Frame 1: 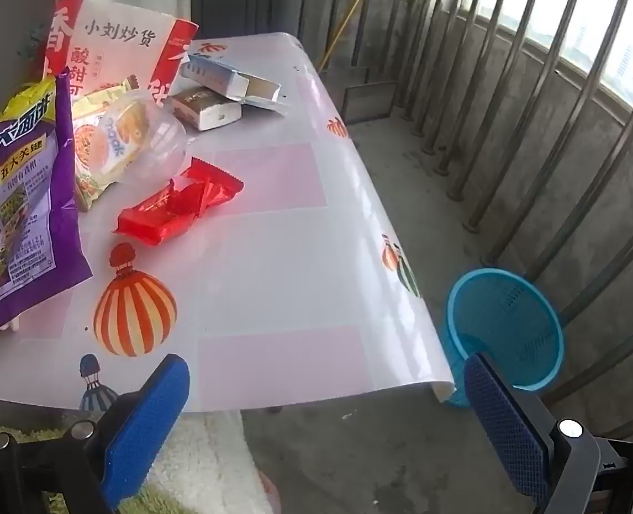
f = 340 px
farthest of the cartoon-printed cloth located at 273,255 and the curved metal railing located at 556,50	The curved metal railing
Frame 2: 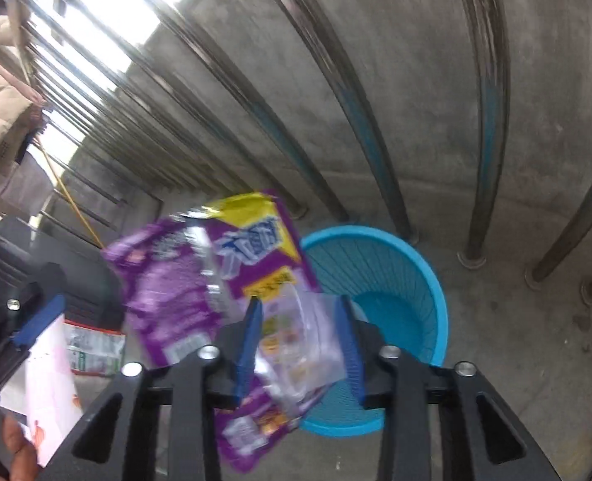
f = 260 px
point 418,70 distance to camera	25.0 cm
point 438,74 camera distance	24.7 cm
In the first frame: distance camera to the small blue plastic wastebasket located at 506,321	66.2 cm
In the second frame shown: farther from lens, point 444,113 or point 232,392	Point 444,113
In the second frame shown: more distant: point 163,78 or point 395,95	Point 163,78
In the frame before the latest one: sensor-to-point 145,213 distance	22.5 cm
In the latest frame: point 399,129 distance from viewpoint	34.3 cm
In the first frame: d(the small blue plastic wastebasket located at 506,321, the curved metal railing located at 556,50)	68.1 cm
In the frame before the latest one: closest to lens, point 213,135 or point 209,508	Point 209,508
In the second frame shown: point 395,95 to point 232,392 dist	37.1 cm
